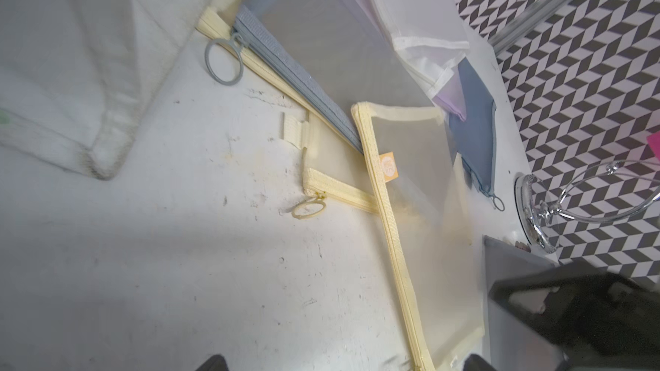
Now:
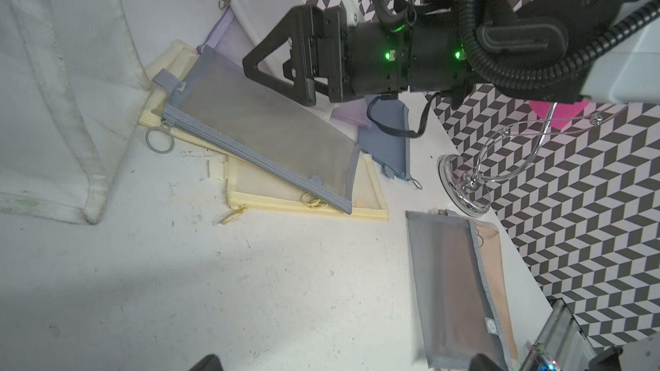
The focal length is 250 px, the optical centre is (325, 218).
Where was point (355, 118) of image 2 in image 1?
[450, 102]
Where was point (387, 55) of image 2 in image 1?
moved
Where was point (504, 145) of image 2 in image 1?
[586, 179]
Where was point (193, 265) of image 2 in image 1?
[248, 273]
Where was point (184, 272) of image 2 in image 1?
[234, 284]
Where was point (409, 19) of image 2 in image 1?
moved
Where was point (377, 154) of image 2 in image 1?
[466, 156]
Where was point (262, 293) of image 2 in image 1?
[331, 329]
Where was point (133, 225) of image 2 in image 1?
[168, 192]
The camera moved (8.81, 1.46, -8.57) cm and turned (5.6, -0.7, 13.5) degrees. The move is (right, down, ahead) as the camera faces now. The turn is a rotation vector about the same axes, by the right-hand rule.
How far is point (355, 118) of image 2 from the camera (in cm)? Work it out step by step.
In image 1: (450, 102)
Lens distortion: small, but non-square pixels can throw off triangulation
Depth by eye ≈ 45.0 cm
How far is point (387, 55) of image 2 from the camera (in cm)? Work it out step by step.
In image 1: it moved, so can't triangulate
Depth by eye ≈ 22.3 cm
